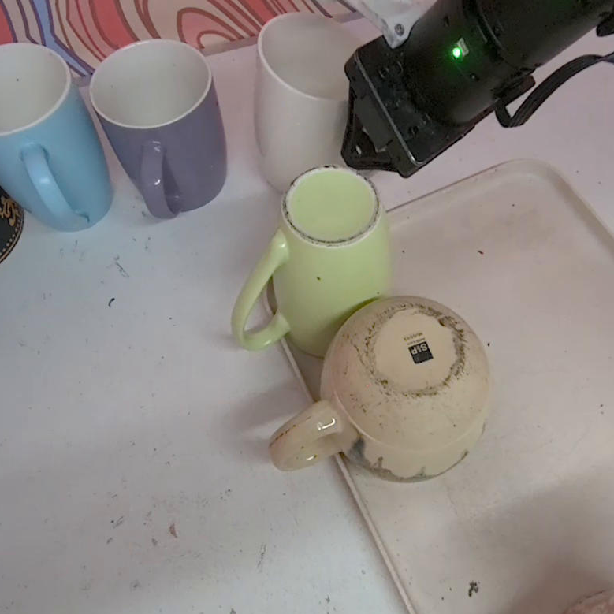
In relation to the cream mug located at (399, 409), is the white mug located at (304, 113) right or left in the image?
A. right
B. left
B
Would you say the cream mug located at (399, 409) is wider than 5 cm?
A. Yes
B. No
A
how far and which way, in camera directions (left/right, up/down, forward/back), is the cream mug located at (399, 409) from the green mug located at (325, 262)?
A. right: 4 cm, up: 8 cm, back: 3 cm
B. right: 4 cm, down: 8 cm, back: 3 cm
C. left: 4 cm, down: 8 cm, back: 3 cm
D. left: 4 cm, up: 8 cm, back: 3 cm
B
